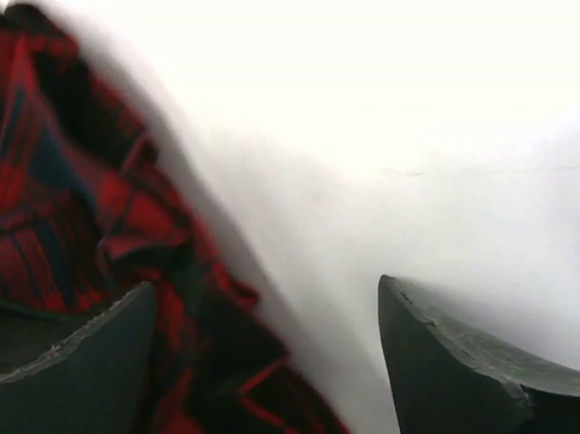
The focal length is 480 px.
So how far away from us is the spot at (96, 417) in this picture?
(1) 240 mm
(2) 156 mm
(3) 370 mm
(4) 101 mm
4

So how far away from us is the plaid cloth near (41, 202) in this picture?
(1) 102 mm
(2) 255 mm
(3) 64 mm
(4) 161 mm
4

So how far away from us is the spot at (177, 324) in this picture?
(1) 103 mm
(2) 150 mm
2

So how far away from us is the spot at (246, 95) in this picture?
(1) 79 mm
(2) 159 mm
2

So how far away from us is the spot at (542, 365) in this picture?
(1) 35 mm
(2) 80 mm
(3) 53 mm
2

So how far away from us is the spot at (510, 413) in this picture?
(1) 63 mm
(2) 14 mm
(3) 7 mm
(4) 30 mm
1

